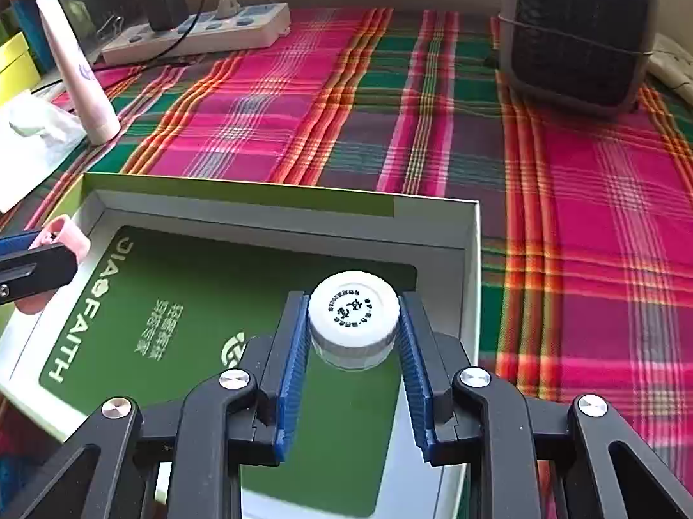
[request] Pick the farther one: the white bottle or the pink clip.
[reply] pink clip
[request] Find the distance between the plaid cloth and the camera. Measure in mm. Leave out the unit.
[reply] 188
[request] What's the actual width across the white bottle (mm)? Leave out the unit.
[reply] 25
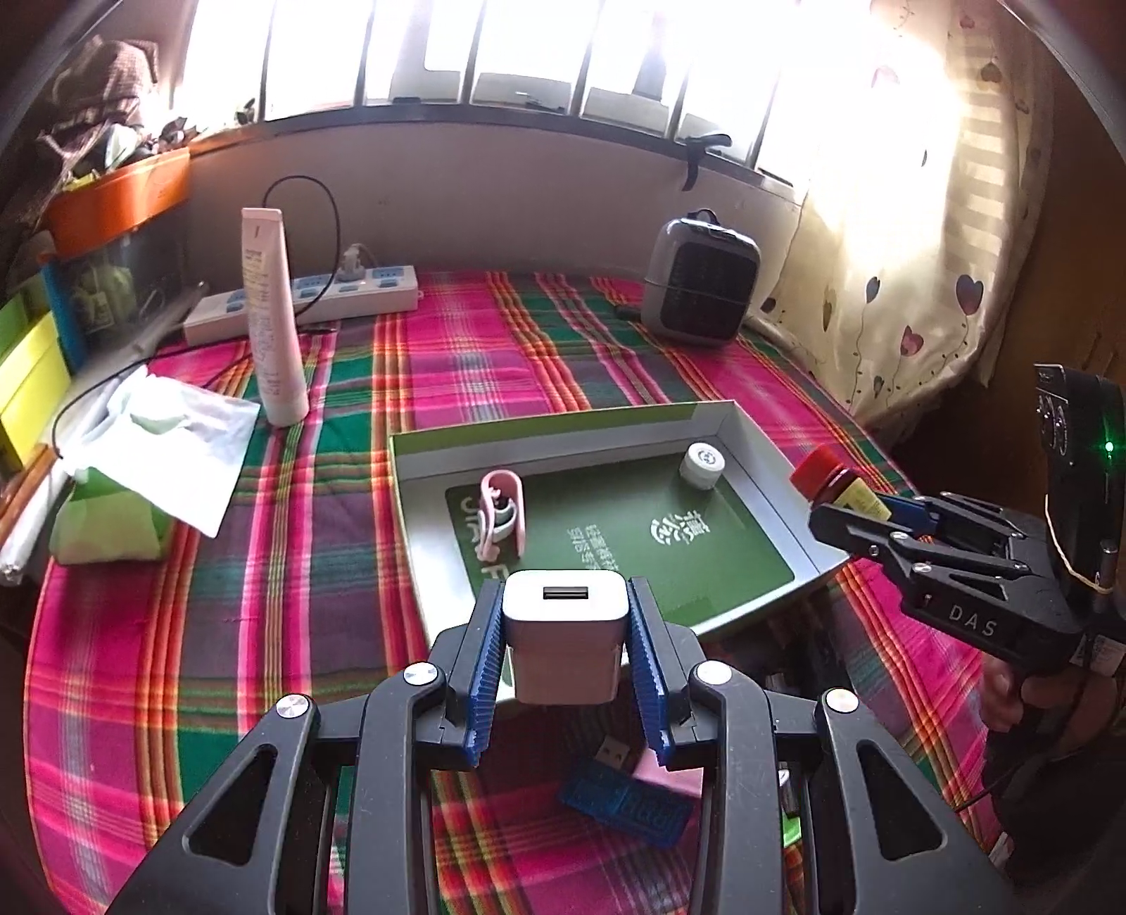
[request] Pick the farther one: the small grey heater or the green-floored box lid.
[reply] small grey heater
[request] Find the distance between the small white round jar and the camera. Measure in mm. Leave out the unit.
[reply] 267
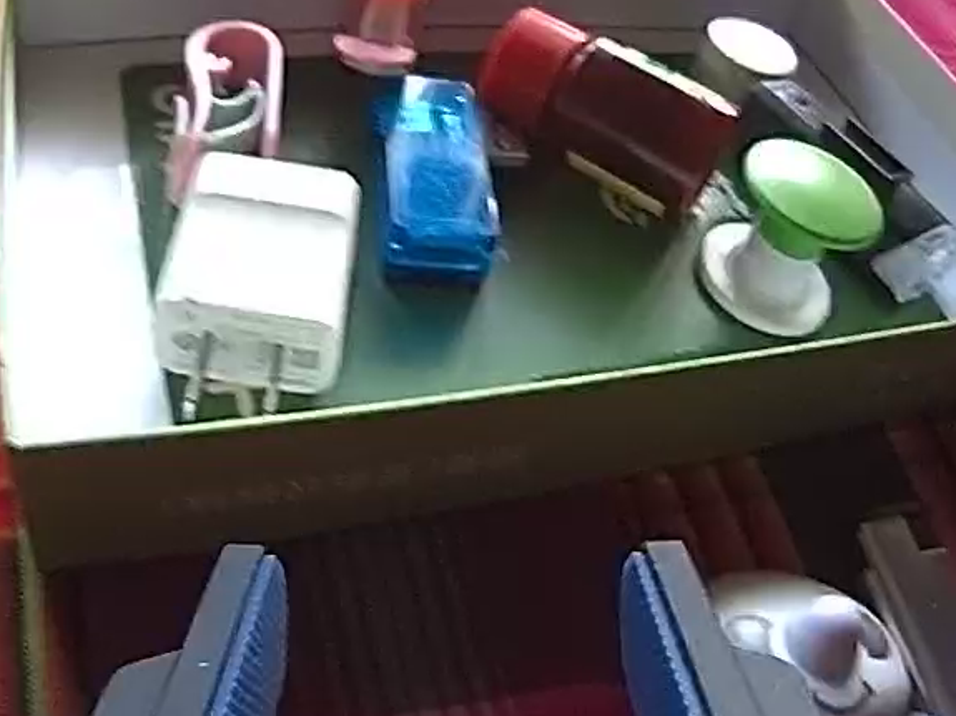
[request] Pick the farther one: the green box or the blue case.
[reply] blue case
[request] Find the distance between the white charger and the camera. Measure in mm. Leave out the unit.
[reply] 173
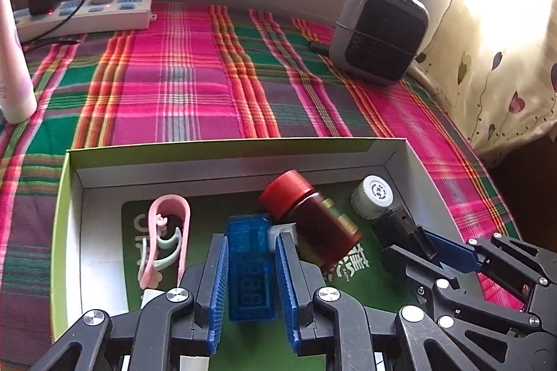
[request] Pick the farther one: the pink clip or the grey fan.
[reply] grey fan
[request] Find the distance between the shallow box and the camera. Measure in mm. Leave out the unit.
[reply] 159
